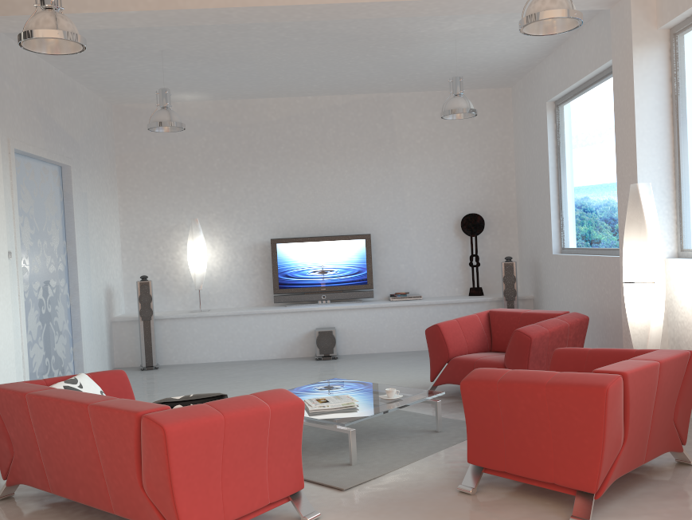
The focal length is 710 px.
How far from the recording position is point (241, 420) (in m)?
3.41

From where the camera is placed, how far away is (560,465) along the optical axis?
143 inches

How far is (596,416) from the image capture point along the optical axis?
3.43 m

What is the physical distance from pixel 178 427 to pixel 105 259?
6.40 m

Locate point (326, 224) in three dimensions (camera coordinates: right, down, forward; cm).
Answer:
(-28, -49, 980)

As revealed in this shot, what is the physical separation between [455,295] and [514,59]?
3291mm

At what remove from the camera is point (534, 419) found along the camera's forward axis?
3.71 m

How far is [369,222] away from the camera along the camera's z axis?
982 centimetres

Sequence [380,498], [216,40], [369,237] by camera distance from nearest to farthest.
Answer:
1. [380,498]
2. [216,40]
3. [369,237]

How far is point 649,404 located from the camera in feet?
12.2

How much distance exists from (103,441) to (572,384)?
2.31 metres

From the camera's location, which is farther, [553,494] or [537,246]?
[537,246]

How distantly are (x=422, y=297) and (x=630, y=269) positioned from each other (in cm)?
445

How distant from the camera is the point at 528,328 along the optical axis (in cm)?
578

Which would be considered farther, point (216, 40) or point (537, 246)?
point (537, 246)

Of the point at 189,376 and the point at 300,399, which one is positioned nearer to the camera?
the point at 300,399

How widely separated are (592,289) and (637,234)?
83.7 inches

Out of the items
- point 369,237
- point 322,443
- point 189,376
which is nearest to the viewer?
point 322,443

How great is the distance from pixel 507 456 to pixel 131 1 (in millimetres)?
4256

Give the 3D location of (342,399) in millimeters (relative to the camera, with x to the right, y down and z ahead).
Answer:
(-23, 1007, 5077)

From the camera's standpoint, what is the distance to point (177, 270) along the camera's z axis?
976cm

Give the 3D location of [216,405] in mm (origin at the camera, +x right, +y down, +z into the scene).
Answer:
(-623, 698, 3393)

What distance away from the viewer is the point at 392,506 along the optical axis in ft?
12.6
